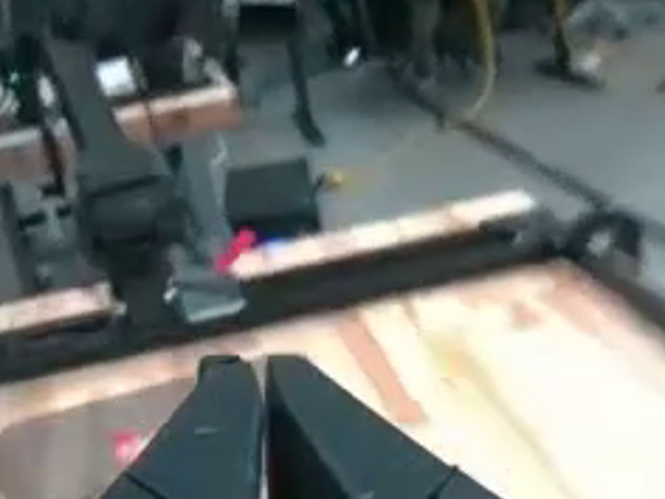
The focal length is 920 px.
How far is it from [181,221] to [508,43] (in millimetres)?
4349

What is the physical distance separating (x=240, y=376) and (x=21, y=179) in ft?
5.580

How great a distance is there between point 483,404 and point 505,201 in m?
0.377

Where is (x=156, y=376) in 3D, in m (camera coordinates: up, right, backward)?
(-0.103, -0.144, -0.734)

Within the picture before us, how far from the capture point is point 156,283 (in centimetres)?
78.0

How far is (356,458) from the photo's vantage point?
7.9 centimetres

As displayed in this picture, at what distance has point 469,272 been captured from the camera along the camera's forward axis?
83.2 centimetres

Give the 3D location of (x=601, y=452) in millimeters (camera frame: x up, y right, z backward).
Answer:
(-120, 156, -575)

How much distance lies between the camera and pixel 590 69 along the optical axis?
4573 millimetres

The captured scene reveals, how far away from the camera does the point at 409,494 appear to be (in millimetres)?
73

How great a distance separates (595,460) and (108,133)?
0.451m

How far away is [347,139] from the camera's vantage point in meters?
4.211

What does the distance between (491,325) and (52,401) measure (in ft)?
1.161

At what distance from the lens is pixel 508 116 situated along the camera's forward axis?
4345 millimetres

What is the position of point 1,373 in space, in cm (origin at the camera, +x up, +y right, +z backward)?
(-10.6, -28.3, -75.4)

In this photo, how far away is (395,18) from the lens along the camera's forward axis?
15.275ft

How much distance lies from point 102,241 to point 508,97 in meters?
4.113

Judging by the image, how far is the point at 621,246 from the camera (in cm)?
82.8
